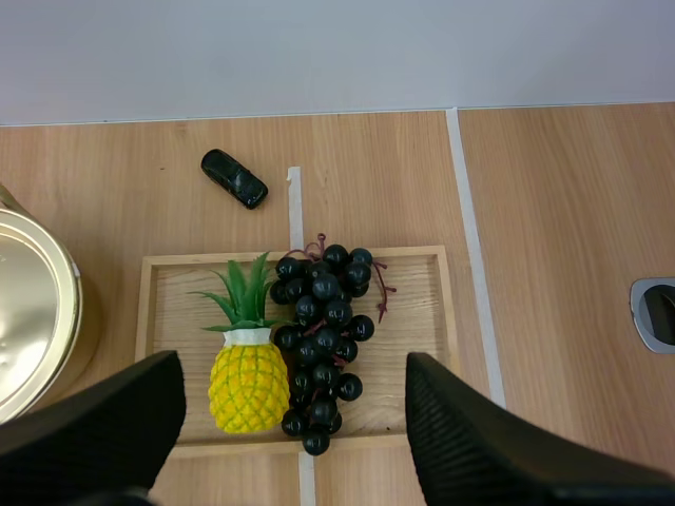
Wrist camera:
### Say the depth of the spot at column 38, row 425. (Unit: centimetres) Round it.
7

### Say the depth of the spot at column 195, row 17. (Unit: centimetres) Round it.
30

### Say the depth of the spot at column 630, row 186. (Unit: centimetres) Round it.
41

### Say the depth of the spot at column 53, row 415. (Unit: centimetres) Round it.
7

